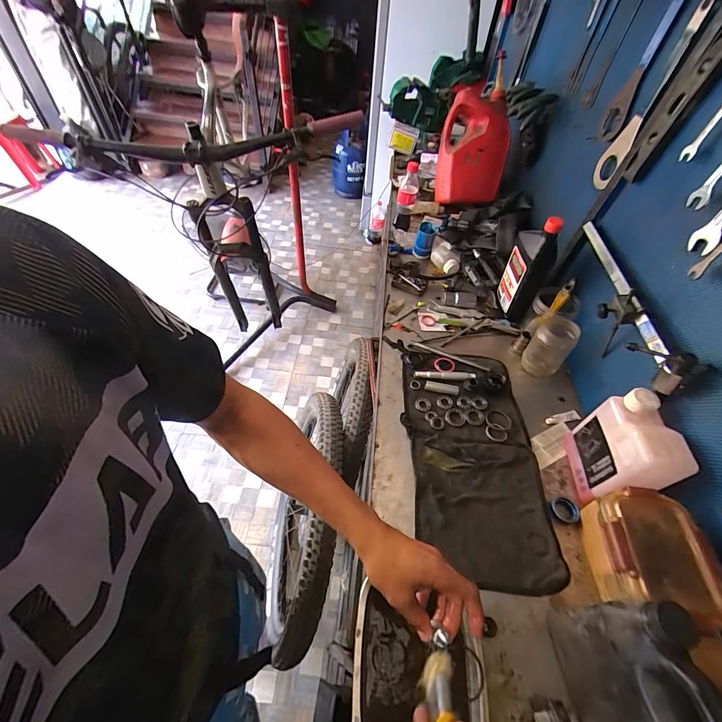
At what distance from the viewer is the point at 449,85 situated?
1.47 m

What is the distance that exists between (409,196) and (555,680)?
1.01m

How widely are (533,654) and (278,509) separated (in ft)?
3.29

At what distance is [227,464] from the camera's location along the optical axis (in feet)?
4.50

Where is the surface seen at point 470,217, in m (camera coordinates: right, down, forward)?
(0.314, -0.410, 0.973)

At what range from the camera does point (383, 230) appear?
7.437 feet

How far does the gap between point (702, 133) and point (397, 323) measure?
1.814 feet

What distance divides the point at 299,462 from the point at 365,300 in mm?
1715

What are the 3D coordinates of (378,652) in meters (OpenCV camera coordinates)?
(0.022, 0.363, 0.423)

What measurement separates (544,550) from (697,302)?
0.41 metres

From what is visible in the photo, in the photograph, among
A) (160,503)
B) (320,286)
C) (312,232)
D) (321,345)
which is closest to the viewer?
(160,503)

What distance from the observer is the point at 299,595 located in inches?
26.29

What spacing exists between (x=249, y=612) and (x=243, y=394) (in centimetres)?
33.4

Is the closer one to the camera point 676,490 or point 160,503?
point 160,503

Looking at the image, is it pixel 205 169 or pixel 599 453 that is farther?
pixel 205 169

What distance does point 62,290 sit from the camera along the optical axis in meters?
0.20

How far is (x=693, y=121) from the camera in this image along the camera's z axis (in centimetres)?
50.5

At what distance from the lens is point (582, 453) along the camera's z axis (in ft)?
1.85

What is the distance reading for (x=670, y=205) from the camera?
52.8cm

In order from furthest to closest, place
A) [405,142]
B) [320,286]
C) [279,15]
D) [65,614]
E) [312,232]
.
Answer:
1. [312,232]
2. [320,286]
3. [405,142]
4. [279,15]
5. [65,614]

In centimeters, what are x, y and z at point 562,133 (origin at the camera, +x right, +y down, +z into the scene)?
(51.5, -57.9, 86.7)

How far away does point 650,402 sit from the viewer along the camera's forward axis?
0.48 metres
